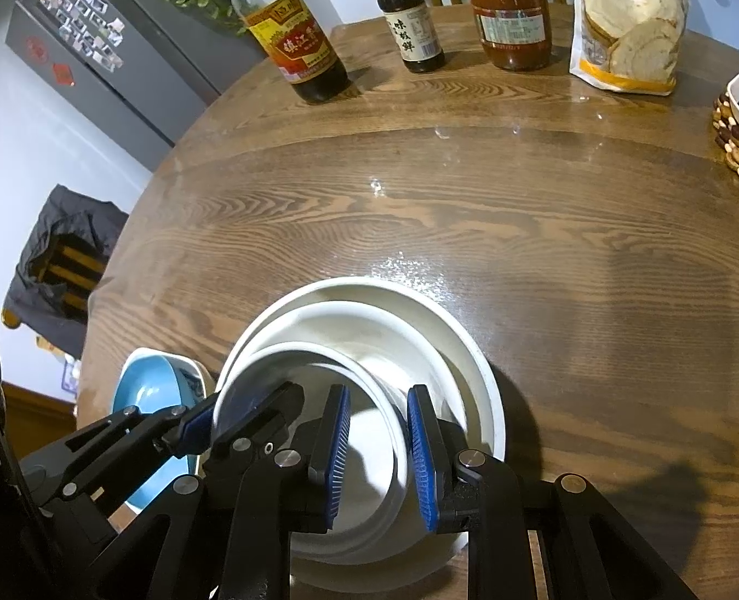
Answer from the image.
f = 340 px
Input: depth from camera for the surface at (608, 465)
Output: roughly 4.8 in
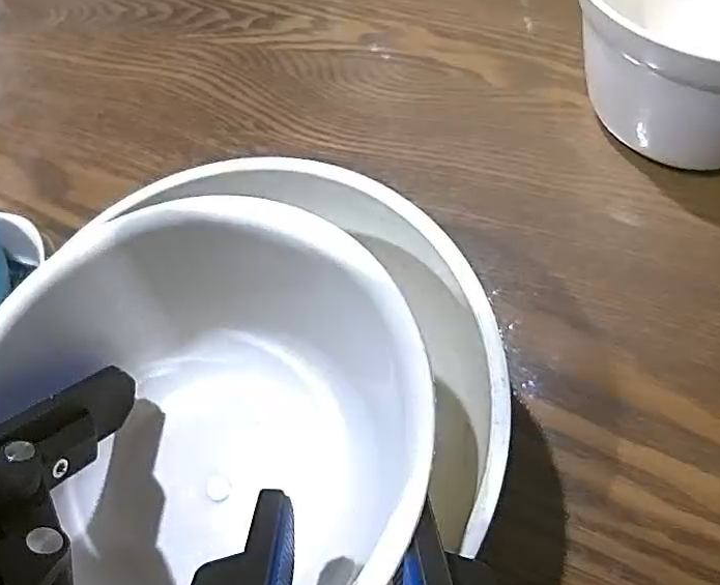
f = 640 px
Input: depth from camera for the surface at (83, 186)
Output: roughly 10.5 in
